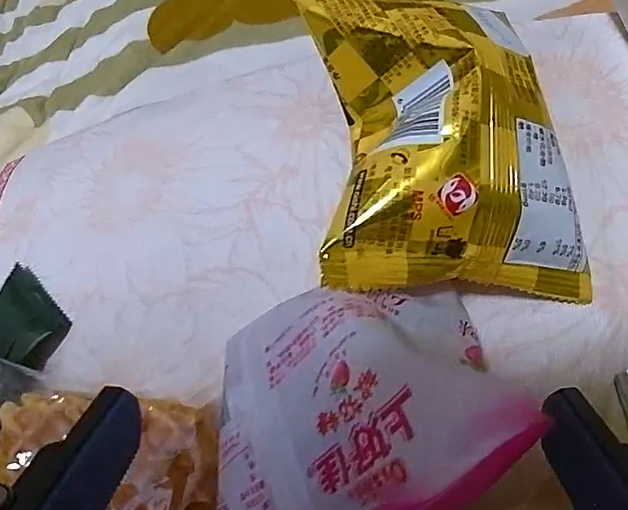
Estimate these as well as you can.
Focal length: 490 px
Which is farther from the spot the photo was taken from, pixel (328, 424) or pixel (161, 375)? Pixel (161, 375) is further away.
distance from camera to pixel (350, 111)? The camera is 16.2 centimetres from pixel (350, 111).
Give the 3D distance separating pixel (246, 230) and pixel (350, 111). 6.0 centimetres
